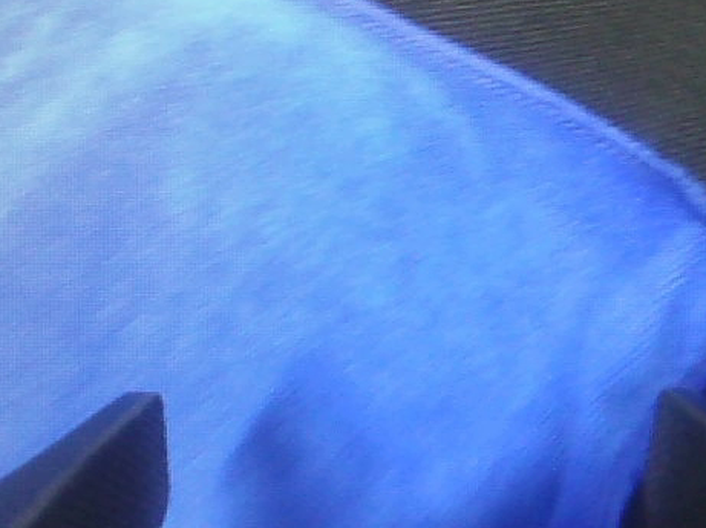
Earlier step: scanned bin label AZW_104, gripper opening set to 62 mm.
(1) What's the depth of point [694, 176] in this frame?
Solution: 15.4 centimetres
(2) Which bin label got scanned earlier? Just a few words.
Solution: Bin label AZW_104
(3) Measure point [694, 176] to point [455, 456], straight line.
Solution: 7.5 centimetres
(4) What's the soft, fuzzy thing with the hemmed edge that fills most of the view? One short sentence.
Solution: It's a piece of cloth, probably a towel.
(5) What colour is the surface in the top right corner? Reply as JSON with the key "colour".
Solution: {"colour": "dark brown"}
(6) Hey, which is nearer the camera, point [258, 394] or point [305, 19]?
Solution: point [258, 394]
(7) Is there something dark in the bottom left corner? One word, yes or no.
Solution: Yes
